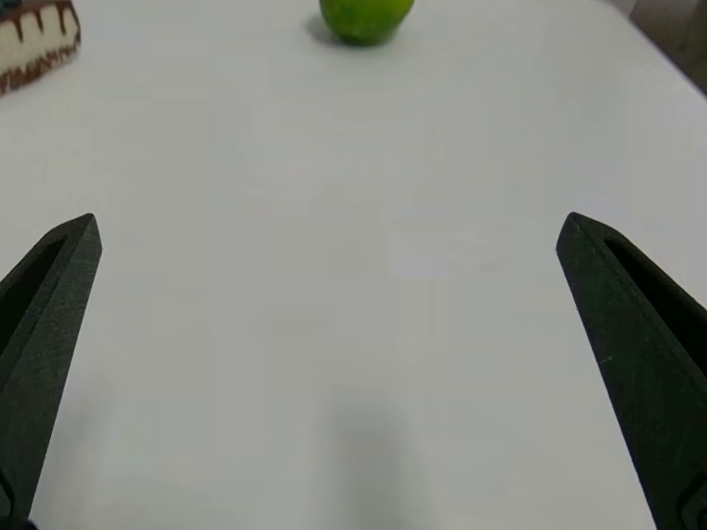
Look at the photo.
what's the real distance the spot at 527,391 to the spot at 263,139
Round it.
20 cm
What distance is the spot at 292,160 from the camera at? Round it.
34 cm
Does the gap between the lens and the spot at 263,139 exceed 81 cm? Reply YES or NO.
NO
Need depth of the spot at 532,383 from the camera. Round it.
25 cm
